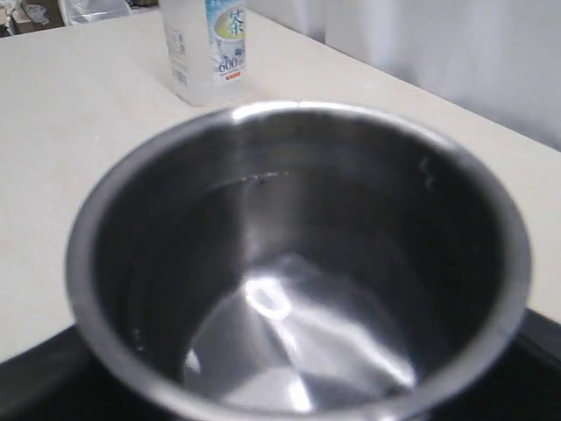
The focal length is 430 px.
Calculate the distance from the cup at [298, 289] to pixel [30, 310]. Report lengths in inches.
7.1 in.
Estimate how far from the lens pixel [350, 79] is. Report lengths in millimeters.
468 mm.
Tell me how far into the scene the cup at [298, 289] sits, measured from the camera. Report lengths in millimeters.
125 mm.
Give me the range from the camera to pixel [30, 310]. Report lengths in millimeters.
233 mm.
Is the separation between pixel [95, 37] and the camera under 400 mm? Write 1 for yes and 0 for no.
0
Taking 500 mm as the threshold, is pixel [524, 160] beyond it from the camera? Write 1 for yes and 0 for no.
0
